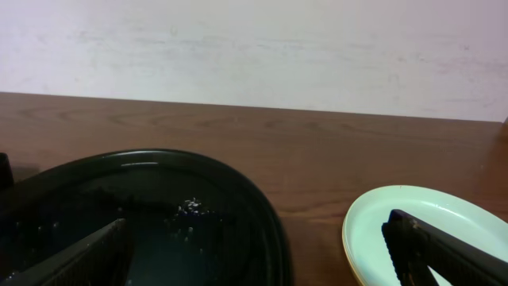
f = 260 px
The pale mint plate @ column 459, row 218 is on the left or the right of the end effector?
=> right
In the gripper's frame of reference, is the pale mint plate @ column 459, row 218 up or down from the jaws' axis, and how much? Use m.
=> down: 0.139 m
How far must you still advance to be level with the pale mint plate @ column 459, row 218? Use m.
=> about 0.171 m
